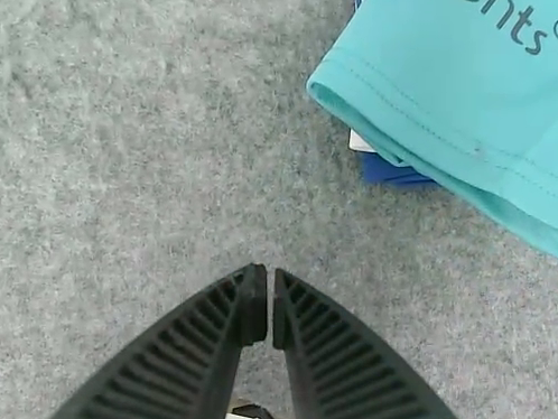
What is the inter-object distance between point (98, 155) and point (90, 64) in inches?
1.70

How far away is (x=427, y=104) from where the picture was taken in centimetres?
18.9

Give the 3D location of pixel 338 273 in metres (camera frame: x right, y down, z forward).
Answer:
(0.030, 0.032, 0.251)

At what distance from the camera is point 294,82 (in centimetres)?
24.9

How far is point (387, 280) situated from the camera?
252 mm

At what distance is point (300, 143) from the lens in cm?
24.9

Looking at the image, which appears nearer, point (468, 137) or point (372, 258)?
point (468, 137)

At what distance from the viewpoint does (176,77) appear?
24.5 centimetres

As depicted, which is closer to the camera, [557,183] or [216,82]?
[557,183]

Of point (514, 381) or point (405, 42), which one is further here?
point (514, 381)

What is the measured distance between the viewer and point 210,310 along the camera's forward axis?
0.116 metres

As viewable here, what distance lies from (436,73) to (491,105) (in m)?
0.024

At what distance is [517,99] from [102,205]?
0.612 feet

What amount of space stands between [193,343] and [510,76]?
0.518 ft

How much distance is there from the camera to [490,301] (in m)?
0.256

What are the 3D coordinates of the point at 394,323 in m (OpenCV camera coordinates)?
(0.058, 0.057, 0.252)

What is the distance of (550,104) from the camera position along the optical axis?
7.30 inches

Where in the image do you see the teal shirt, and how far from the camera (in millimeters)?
(517, 75), 190 millimeters
